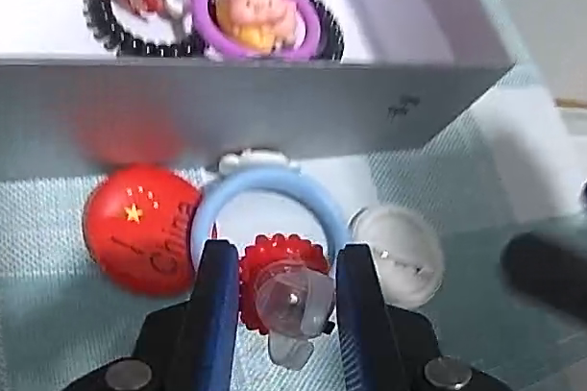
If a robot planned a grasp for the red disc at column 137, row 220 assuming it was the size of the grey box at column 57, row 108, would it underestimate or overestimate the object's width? overestimate
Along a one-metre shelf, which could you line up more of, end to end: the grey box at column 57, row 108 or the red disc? the red disc
